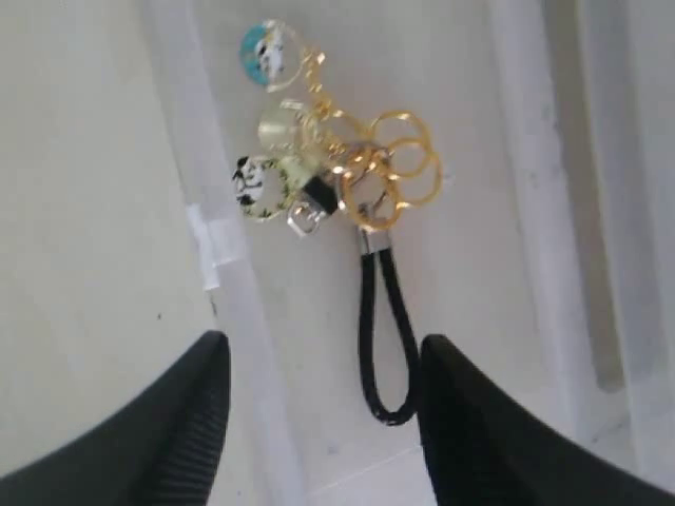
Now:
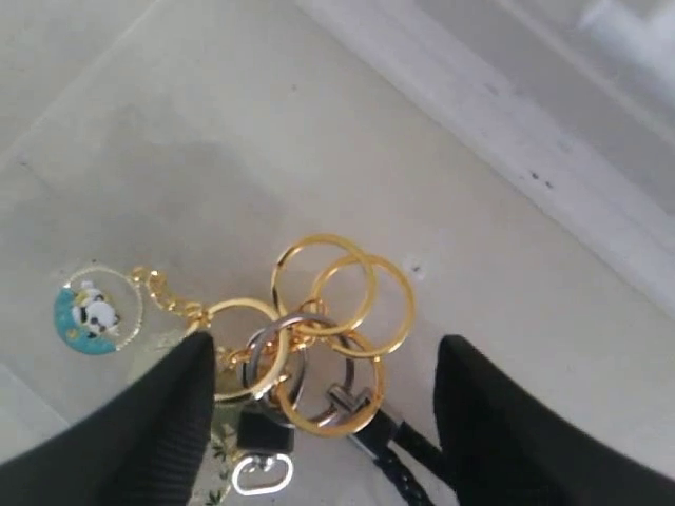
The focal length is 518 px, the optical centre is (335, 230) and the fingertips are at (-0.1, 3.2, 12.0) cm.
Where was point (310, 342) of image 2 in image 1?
[374, 170]
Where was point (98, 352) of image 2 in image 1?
[256, 80]
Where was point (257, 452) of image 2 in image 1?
[313, 202]
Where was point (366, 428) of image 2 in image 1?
[371, 234]
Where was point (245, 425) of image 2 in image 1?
[311, 184]
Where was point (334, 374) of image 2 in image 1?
[373, 197]
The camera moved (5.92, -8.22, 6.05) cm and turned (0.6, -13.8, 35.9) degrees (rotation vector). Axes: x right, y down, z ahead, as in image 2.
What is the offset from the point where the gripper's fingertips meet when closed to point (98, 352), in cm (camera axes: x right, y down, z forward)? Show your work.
Match in image 1: (256, 80)
Lens distortion: small
Without the rotation = (256, 80) rotated by (-0.6, 13.8, -35.9) degrees = (304, 125)
Parallax in y = 125 - 352 = -227 px
Pixels from centre = 125 - 230 = -105 px
Depth = (focal length * move down - pixels from centre * move ahead) / parallax = (518 * (-8.22) - (-105) * 6.05) / (-227) = (-4257.96 - (-635.25)) / (-227) = -3622.71 / (-227) = 16.0 cm
Right of the camera = (x - centre x) * depth / focal length = (98 - 335) * 16.0 / 518 = -7.3 cm
Down from the camera = (y - centre y) * depth / focal length = (352 - 230) * 16.0 / 518 = 3.8 cm
Offset = (right, down, depth) - fingertips = (-7.3, 3.8, 16.0) - (-0.1, 3.2, 12.0) = (-7.2, 0.6, 4.0) cm
Would closing now pinch that exact spot? no
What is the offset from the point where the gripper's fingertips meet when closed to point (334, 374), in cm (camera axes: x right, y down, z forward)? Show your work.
Match in image 1: (373, 197)
Lens distortion: small
Without the rotation = (373, 197) rotated by (-0.6, 13.8, -35.9) degrees = (468, 145)
Parallax in y = 145 - 374 = -229 px
Pixels from centre = 145 - 230 = -85 px
Depth = (focal length * move down - pixels from centre * move ahead) / parallax = (518 * (-8.22) - (-85) * 6.05) / (-229) = (-4257.96 - (-514.25)) / (-229) = -3743.71 / (-229) = 16.3 cm
Right of the camera = (x - centre x) * depth / focal length = (334 - 335) * 16.3 / 518 = 0.0 cm
Down from the camera = (y - centre y) * depth / focal length = (374 - 230) * 16.3 / 518 = 4.5 cm
Offset = (right, down, depth) - fingertips = (0.0, 4.5, 16.3) - (-0.1, 3.2, 12.0) = (0.1, 1.3, 4.3) cm
Would closing now pinch that exact spot? no
